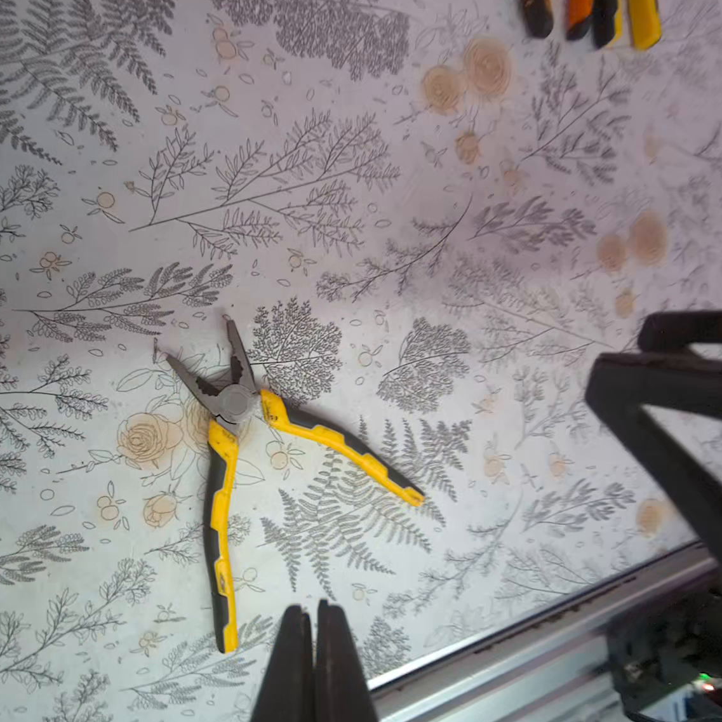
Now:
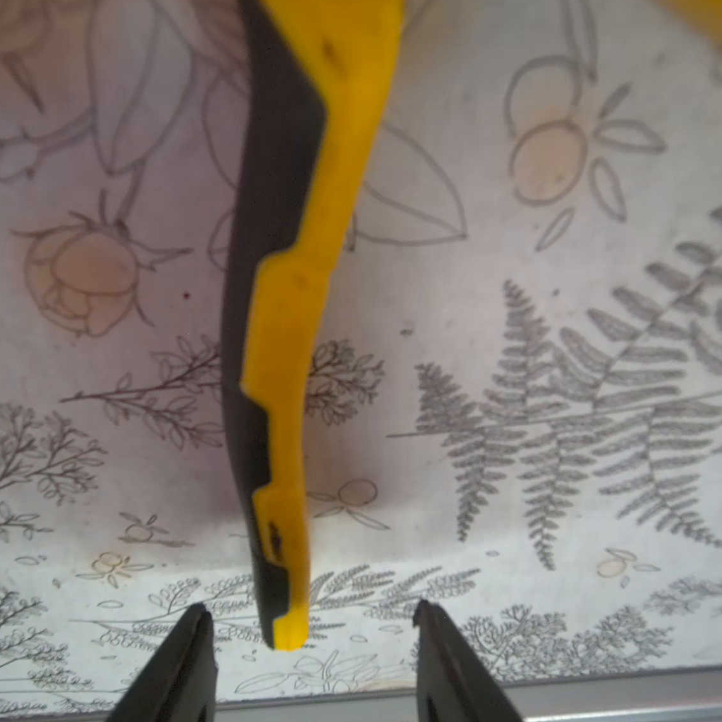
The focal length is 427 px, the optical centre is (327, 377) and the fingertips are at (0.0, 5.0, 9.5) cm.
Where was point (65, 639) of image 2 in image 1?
[114, 706]
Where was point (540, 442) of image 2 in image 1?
[307, 539]
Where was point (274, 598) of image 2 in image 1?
[222, 622]
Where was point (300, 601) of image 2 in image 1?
[234, 633]
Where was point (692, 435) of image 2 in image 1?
[354, 527]
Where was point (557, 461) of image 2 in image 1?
[316, 545]
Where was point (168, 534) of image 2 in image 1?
[176, 614]
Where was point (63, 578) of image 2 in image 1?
[123, 655]
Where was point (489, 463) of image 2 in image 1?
[293, 551]
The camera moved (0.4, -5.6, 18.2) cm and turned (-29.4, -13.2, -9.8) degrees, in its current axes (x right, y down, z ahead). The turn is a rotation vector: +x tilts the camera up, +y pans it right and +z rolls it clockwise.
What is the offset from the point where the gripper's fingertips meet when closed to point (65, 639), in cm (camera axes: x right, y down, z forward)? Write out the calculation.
Same point in image 1: (114, 706)
Lens distortion: small
Corrected for the turn = (114, 706) rotated by (29.4, 13.2, 9.8) degrees = (230, 405)
Parallax in y = 405 - 639 = -234 px
Pixels from centre = 405 - 377 = 28 px
Depth = (focal length * move down - pixels from centre * move ahead) / parallax = (427 * (-5.6) - 28 * 18.2) / (-234) = (-2391.2 - 509.6) / (-234) = -2900.8 / (-234) = 12.4 cm
Right of the camera ~ -7.6 cm
Down from the camera ~ 7.1 cm
From the fingertips = (right, down, depth) - fingertips = (-7.6, 7.1, 12.4) - (0.0, 5.0, 9.5) = (-7.6, 2.1, 2.9) cm
Would closing now pinch that exact spot? no
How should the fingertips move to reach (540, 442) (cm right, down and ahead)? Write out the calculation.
Same point in image 1: (307, 539)
Lens distortion: small
Corrected for the turn = (307, 539) rotated by (29.4, 13.2, 9.8) degrees = (399, 316)
Parallax in x = 399 - 540 = -141 px
Pixels from centre = 399 - 327 = 72 px
Depth = (focal length * move right - pixels from centre * move ahead) / parallax = (427 * 0.4 - 72 * 18.2) / (-141) = (170.8 - 1310.4) / (-141) = -1139.6 / (-141) = 8.1 cm
Right of the camera = (x - centre x) * depth / focal length = (540 - 327) * 8.1 / 427 = 4.0 cm
Down from the camera = (y - centre y) * depth / focal length = (442 - 377) * 8.1 / 427 = 1.2 cm
From the fingertips = (right, down, depth) - fingertips = (4.0, 1.2, 8.1) - (0.0, 5.0, 9.5) = (4.0, -3.8, -1.4) cm
Would closing now pinch that exact spot? no
